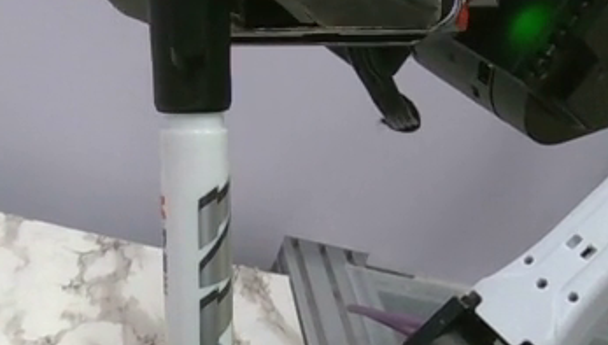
**Question:** I want to know how far point (479,91) is from the camera.
**Answer:** 29 centimeters.

**Question:** Is point (254,205) out past 170 centimeters from the camera?
**Answer:** No.

**Question:** Find the depth of point (81,300).
**Answer:** 57 centimeters.

**Question:** Identify whichever of point (386,2) and point (598,81) lies farther from the camera.
**Answer:** Point (598,81).

**Question:** is point (419,265) closer than 100 centimeters to the camera
**Answer:** Yes.

**Question:** Compute the depth of point (363,123) in camera coordinates.
**Answer:** 71 centimeters.

